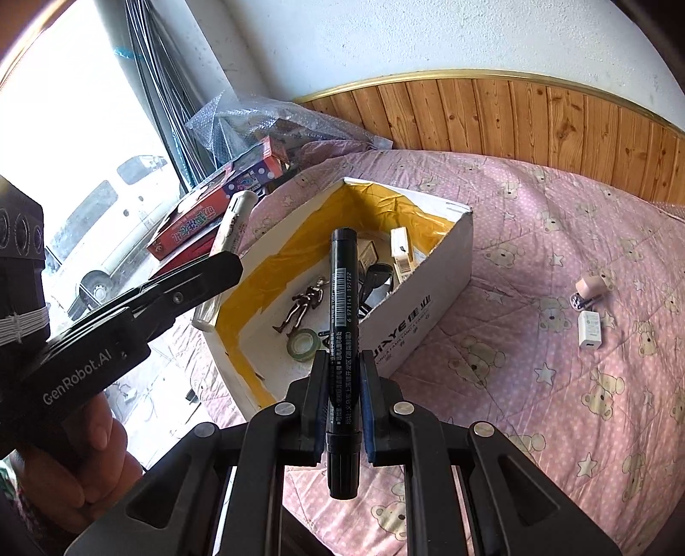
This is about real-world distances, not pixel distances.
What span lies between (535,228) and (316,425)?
0.458 meters

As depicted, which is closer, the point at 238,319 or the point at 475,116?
the point at 238,319

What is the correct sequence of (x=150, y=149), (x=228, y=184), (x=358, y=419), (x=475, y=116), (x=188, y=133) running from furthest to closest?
(x=150, y=149)
(x=188, y=133)
(x=228, y=184)
(x=475, y=116)
(x=358, y=419)

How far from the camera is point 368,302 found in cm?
35.5

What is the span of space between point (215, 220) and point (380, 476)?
0.689 m

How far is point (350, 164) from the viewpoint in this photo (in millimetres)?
702

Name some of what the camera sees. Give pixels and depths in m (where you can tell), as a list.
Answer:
- white charger (590, 328)
- tape roll (305, 344): 0.361 m
- box (433, 317): 0.295 m
- black marker (341, 308): 0.122 m
- pink plug (591, 289)

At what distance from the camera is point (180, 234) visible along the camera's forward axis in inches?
25.62

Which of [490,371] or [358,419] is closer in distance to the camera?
[358,419]

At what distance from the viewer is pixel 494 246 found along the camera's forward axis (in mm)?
361

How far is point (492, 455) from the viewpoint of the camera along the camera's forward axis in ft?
0.176

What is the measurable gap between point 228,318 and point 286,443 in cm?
34.1

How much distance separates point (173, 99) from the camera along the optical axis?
2.249ft

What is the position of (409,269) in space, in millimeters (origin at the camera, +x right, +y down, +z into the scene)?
(86, -27, 331)

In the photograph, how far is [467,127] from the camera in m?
0.523

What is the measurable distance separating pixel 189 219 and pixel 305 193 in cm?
33.8

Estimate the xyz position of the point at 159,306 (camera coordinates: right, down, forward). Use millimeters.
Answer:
(-70, 6, 83)

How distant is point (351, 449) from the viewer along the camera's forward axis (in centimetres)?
9.9
